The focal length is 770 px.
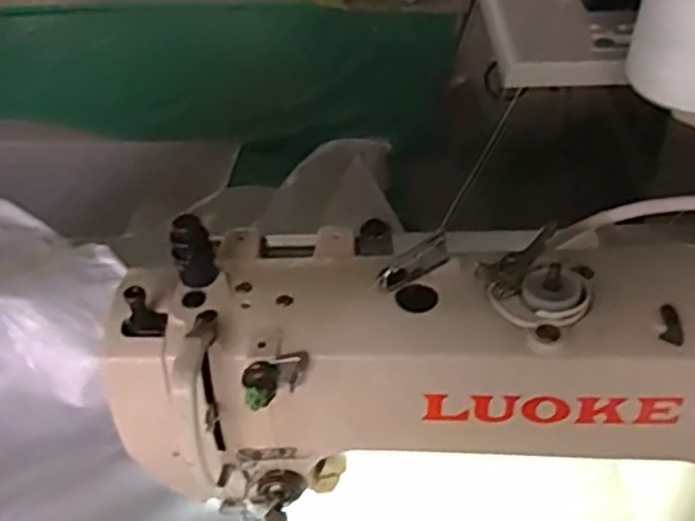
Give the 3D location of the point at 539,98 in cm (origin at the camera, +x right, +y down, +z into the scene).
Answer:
(55.7, -45.9, 217.6)

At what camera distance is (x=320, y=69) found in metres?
2.695

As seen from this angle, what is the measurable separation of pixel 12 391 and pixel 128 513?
0.139 metres

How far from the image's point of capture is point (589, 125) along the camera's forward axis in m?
2.150

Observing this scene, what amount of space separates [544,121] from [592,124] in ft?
0.446

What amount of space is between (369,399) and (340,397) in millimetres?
14

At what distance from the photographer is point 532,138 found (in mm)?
2224

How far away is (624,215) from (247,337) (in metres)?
0.242

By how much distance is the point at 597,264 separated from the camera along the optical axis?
1.287ft

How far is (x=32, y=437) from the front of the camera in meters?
0.571

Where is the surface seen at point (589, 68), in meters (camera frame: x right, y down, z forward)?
(0.347, -0.272, 1.075)

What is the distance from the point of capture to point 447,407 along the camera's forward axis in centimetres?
36.7

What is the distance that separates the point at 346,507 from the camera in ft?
1.787

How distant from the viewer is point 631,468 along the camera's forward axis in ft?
1.777

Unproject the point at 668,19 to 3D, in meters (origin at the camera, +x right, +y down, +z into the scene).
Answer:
(0.312, -0.232, 0.724)

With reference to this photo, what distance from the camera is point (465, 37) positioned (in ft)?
7.993

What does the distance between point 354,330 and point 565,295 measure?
0.104 meters
